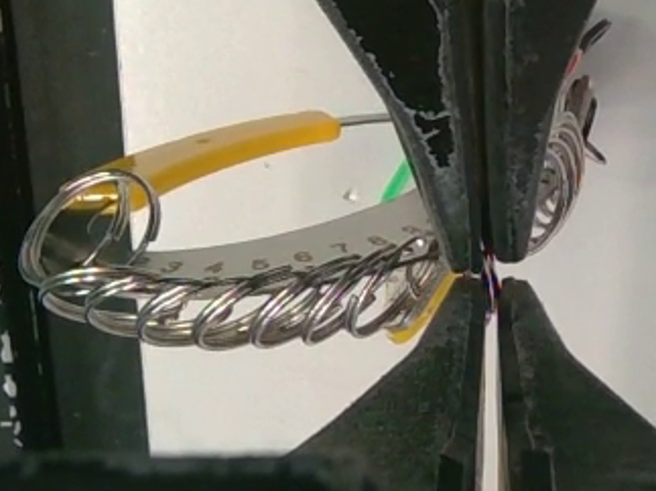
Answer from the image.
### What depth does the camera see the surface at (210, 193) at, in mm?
296 millimeters

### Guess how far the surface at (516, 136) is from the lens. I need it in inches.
4.4 inches

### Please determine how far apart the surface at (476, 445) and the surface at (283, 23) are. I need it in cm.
21.2 centimeters

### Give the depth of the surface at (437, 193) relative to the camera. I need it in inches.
4.8 inches

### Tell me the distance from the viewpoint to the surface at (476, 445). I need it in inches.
3.2 inches

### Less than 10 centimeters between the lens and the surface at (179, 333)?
No

